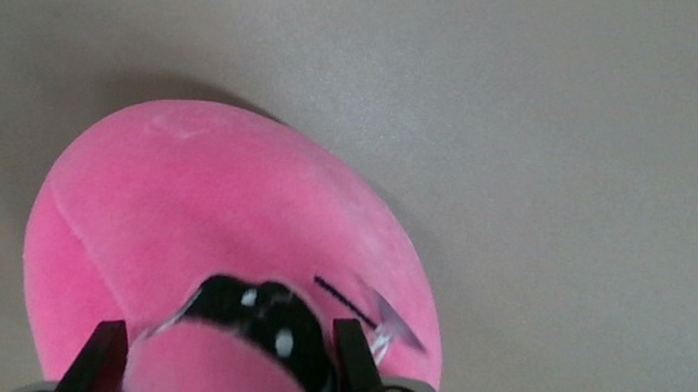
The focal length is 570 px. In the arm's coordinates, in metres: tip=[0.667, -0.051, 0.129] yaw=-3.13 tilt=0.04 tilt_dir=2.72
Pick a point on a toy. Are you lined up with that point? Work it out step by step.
Toy: pixel (193, 220)
Where the gripper would land: (229, 345)
Error right in the image: about -0.010 m
Error up in the image: about 0.035 m
Image right, in the arm's axes = (cos(yaw), sin(yaw)) = (cos(-3.13), sin(-3.13)) = (-1.000, -0.012)
Image up, in the arm's axes = (-sin(yaw), cos(yaw)) = (0.012, -1.000)
Move = error right * image right + error up * image up = -0.010 * (-1.000, -0.012) + 0.035 * (0.012, -1.000) = (0.010, -0.035) m
New position = tip + move = (0.667, -0.051) + (0.010, -0.035) = (0.677, -0.086) m
Length of the move = sqrt(0.010^2 + (-0.035)^2) = 0.036 m
Lined up (within 0.02 m)? 0.036 >= 0.02, so no
